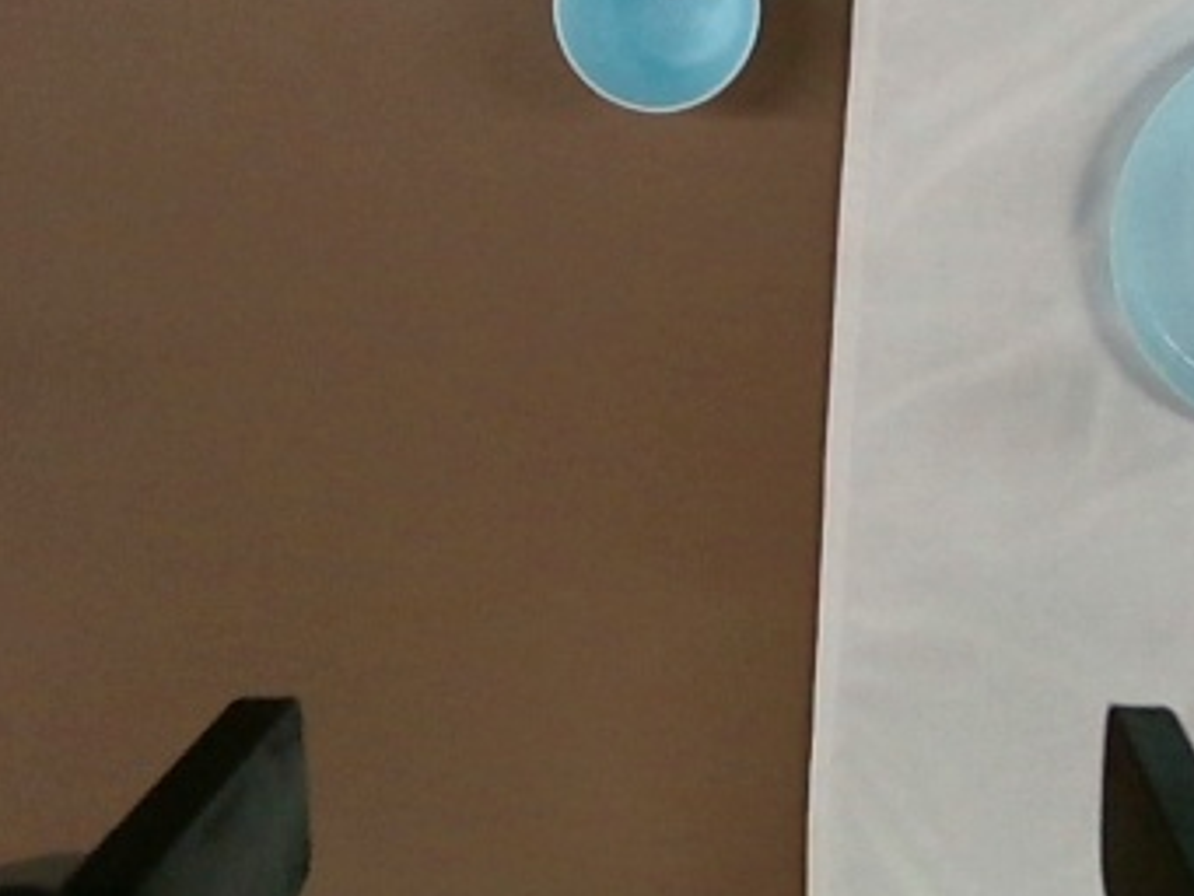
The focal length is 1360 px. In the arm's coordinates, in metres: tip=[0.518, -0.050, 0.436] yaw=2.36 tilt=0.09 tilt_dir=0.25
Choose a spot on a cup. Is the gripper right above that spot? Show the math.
Cup: pixel (663, 5)
Where the gripper would land: (811, 248)
Error right in the image: about -0.061 m
Error up in the image: about 0.107 m
Image right, in the arm's axes = (cos(yaw), sin(yaw)) = (cos(2.36), sin(2.36)) = (-0.710, 0.704)
Image up, in the arm's axes = (-sin(yaw), cos(yaw)) = (-0.704, -0.710)
Move = error right * image right + error up * image up = -0.061 * (-0.710, 0.704) + 0.107 * (-0.704, -0.710) = (-0.032, -0.119) m
Goal = tip + move = (0.518, -0.050) + (-0.032, -0.119) = (0.486, -0.169) m
Distance to move = sqrt((-0.032)^2 + (-0.119)^2) = 0.123 m
Lined up (within 0.02 m)? 0.123 >= 0.02, so no
